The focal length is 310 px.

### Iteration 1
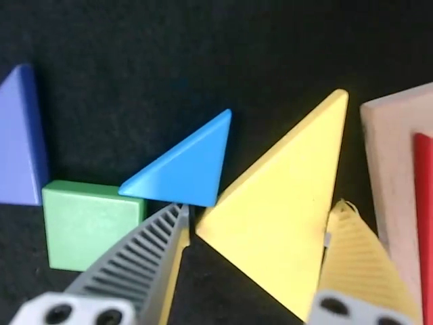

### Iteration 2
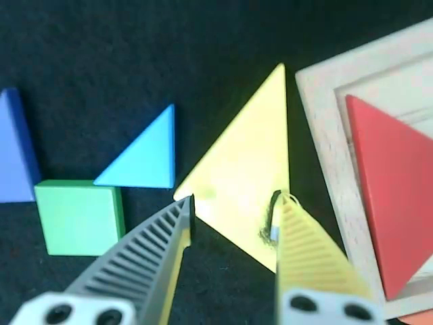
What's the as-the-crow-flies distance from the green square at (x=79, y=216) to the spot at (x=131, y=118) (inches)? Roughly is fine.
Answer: Approx. 2 inches
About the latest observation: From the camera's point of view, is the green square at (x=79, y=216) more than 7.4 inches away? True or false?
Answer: False
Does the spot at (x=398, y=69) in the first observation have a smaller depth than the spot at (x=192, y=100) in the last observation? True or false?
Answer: True
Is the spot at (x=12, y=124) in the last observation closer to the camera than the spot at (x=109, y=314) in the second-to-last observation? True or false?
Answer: False
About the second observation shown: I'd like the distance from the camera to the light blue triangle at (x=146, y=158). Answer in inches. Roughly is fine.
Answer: Approx. 5 inches
